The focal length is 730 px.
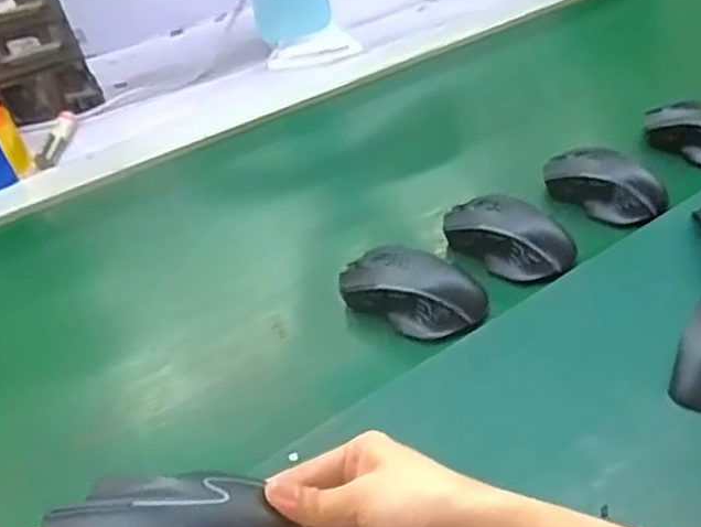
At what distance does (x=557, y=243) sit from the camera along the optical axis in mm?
595

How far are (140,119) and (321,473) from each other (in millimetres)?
580

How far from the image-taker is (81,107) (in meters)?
0.90

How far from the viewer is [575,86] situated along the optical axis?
3.192 feet

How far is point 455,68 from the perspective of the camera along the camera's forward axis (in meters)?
0.92

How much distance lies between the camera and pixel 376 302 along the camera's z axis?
583 millimetres

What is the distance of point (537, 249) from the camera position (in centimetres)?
58.9

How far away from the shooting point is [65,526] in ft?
1.21

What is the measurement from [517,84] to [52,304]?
598 millimetres

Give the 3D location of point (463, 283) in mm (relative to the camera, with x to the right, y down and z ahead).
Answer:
(90, 16, 569)

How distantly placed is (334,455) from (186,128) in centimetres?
53.8

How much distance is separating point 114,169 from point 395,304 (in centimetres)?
37.1

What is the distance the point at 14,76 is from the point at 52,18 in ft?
0.23

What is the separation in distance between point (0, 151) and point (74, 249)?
155 mm

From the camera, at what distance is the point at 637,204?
2.040ft

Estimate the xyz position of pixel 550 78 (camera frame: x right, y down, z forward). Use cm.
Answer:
(26.2, -23.6, 94.9)

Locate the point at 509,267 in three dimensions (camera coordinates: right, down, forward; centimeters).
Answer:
(13.5, 0.3, 60.4)

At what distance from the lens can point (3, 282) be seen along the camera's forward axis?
2.914 ft
